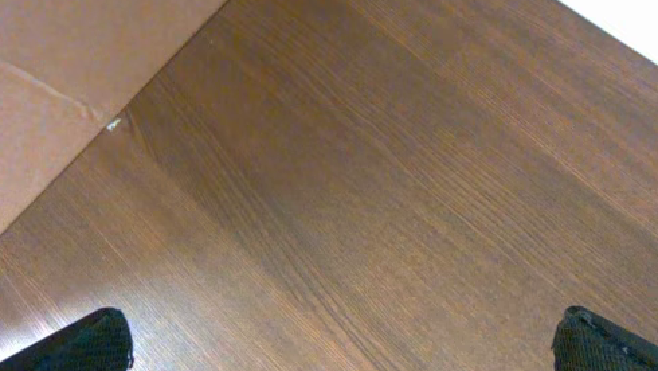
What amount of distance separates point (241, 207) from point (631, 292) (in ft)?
1.287

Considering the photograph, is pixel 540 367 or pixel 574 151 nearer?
pixel 540 367

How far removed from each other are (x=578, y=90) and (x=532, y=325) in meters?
0.243

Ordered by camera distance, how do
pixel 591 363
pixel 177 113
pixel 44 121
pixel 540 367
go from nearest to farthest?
pixel 591 363 < pixel 540 367 < pixel 44 121 < pixel 177 113

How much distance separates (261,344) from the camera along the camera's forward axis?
442mm

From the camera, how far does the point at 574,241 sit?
1.345 ft

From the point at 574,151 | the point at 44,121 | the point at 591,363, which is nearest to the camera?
the point at 591,363

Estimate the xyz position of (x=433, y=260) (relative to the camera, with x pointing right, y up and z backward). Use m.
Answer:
(0.103, -0.074, -0.429)

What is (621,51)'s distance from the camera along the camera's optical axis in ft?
1.436

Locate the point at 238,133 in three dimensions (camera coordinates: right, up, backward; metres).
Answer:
(-0.101, 0.058, -0.491)

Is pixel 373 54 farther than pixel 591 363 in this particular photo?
Yes

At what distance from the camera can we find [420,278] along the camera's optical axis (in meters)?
0.428

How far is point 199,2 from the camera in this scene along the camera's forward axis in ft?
1.636

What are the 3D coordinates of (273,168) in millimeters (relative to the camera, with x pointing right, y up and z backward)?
(-60, 18, -476)

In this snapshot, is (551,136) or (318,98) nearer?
(551,136)

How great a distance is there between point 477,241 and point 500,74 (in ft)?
0.590

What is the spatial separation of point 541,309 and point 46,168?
1.780ft

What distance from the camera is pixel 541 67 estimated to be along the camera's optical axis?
449 millimetres

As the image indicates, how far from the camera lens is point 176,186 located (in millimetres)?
491

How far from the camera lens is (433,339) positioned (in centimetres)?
41.5

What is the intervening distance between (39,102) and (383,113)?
34.4cm

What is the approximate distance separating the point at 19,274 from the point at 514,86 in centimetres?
58.3

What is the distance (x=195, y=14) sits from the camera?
19.90 inches
